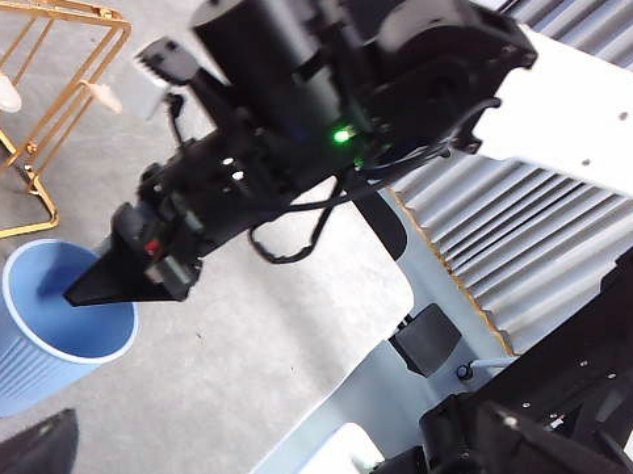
**Teleop check — nudging the hand 60 centimetres forward, would it still be short of the rack at (75,84)? Answer in JSON.**
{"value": false}

**Relative to my fingertips, how far to the side is the rack at (75,84) (centimeters)? Answer in JSON. Positive means right.**
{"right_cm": -15.3}

**Find how much the rack at (75,84) is above or below the end effector axis, per the wrist camera. [centimeters] Answer in JSON. Positive means up.**
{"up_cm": 7.0}

